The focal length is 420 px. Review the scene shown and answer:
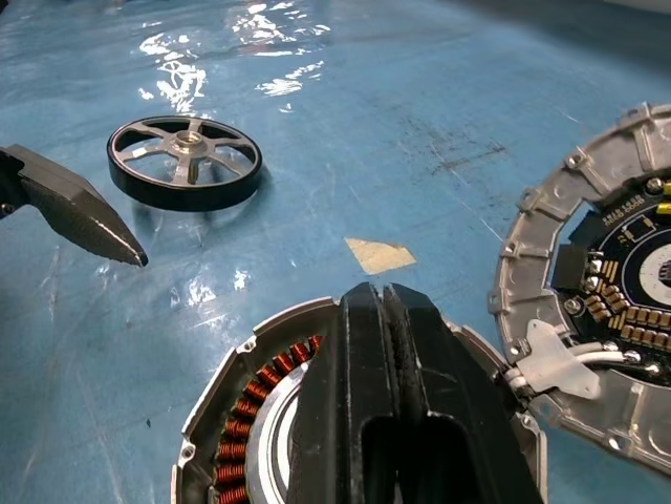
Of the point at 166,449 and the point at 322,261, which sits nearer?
the point at 166,449

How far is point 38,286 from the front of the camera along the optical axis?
0.655 ft

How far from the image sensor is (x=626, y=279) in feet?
0.343

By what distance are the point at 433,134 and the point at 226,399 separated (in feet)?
0.738

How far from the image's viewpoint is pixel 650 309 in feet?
0.324

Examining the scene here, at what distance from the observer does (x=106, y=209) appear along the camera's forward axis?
140 millimetres

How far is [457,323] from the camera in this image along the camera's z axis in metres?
0.169

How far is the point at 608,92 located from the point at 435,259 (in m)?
0.231

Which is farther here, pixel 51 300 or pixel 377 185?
pixel 377 185

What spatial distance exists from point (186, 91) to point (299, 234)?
0.232m

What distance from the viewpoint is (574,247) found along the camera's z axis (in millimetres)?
116

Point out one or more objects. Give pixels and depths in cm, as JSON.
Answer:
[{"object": "lid", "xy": [619, 303], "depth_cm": 10.3}]

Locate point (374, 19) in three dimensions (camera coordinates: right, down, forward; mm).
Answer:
(51, -276, 478)

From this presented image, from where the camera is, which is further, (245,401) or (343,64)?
(343,64)

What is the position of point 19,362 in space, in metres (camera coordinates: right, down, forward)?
(-0.129, 0.044, 0.169)

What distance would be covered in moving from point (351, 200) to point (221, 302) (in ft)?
0.307

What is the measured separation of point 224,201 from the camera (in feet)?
0.727

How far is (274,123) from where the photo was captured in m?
0.308
